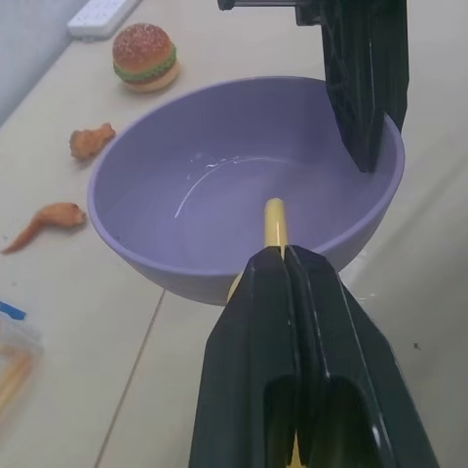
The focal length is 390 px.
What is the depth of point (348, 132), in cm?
15.5
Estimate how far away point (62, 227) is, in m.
0.398
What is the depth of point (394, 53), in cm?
13.7
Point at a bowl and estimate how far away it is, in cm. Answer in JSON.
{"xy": [184, 182], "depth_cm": 20.6}
